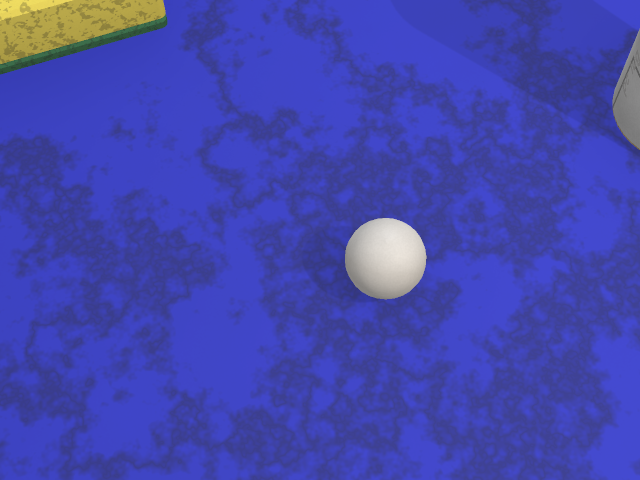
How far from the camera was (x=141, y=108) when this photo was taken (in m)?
0.481

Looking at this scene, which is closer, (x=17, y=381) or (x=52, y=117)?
(x=17, y=381)

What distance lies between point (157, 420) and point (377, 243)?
0.107 metres

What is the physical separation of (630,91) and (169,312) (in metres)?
0.207

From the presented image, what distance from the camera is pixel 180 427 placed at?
417 millimetres

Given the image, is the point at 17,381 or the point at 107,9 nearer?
the point at 17,381

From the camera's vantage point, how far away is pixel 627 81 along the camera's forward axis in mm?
451

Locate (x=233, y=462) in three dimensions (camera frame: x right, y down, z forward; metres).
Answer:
(-0.032, 0.083, 0.411)

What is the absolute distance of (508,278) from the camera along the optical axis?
1.456ft

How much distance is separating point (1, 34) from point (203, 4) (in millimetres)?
93

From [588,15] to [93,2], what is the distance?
0.221 m

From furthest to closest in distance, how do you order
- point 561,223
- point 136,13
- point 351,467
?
1. point 136,13
2. point 561,223
3. point 351,467

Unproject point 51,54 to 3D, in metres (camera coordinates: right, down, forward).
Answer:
(-0.119, -0.082, 0.488)

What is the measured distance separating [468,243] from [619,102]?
8.9cm

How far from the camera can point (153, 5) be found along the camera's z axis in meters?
0.483

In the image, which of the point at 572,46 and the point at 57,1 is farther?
the point at 572,46

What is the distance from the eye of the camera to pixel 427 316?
0.437m

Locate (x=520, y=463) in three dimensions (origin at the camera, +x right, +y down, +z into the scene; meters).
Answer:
(0.075, 0.083, 0.410)

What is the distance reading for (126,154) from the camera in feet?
1.544

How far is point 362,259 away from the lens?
418 millimetres

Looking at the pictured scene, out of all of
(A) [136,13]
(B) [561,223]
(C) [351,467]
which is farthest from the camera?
(A) [136,13]

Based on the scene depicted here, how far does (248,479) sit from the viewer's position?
1.339 feet

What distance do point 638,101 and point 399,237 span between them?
0.382 ft
